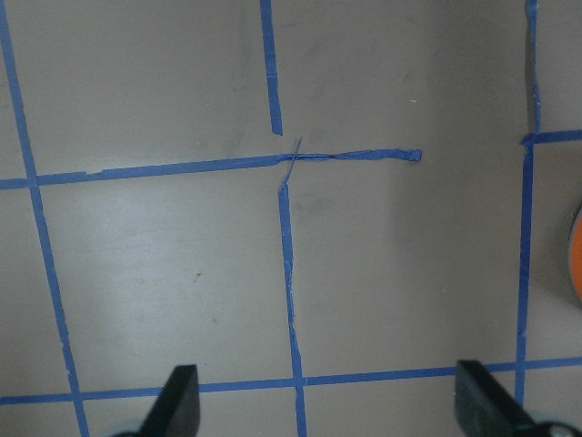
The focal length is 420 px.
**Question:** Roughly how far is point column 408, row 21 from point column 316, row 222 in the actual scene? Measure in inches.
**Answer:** About 8.1 in.

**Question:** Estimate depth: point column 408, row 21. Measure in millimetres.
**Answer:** Looks like 380 mm.

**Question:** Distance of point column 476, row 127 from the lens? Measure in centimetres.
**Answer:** About 40.0 cm.

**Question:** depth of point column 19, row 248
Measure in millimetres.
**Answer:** Looks like 429 mm.

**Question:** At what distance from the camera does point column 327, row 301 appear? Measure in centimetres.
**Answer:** Depth: 44.0 cm.

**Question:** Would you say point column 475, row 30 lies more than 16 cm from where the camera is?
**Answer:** yes

